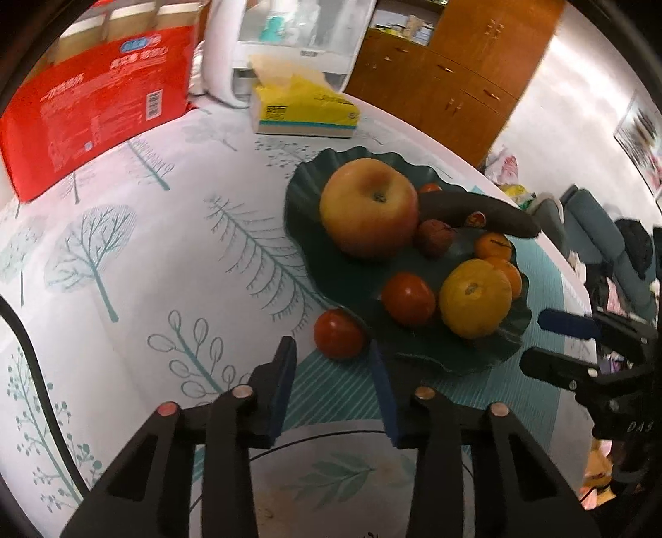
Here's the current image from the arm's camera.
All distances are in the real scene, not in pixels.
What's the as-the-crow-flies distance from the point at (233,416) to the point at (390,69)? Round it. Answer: 202 centimetres
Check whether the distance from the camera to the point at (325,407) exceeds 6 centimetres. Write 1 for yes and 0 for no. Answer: 1
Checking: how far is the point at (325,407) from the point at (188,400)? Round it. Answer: 7 centimetres
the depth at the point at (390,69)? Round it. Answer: 130 centimetres
